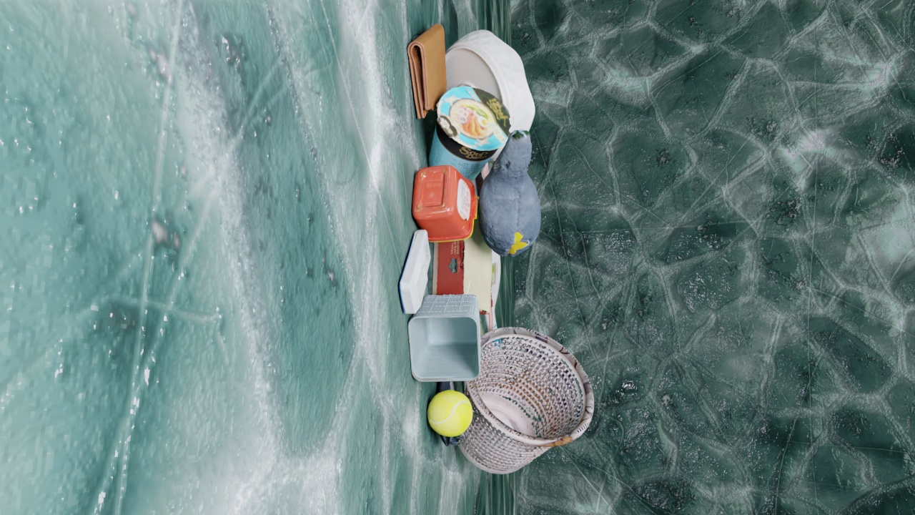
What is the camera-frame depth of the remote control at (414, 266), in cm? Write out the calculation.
Edge pixels: (423, 229), (407, 314)
Actual size across the line of sight ≈ 11.0 cm
Size in pixels = sqrt((423 - 407)^2 + (314 - 229)^2) = 86 px
Focal length ≈ 660 px
Depth = focal length * actual size / size in pixels = 660 * 11.0 / 86 = 84.4 cm
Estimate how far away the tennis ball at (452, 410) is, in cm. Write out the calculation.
Edge pixels: (450, 390), (450, 437)
Actual size across the line of sight ≈ 6.7 cm
Size in pixels = 437 - 390 = 47 px
Depth = focal length * actual size / size in pixels = 660 * 6.7 / 47 = 94.1 cm
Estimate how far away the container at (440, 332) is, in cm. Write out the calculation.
Edge pixels: (444, 294), (444, 381)
Actual size across the line of sight ≈ 11.7 cm
Size in pixels = 381 - 294 = 87 px
Depth = focal length * actual size / size in pixels = 660 * 11.7 / 87 = 88.8 cm
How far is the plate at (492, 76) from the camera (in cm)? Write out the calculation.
Edge pixels: (445, 54), (535, 110)
Actual size across the line of sight ≈ 16.4 cm
Size in pixels = sqrt((535 - 445)^2 + (110 - 54)^2) = 106 px
Depth = focal length * actual size / size in pixels = 660 * 16.4 / 106 = 102.1 cm
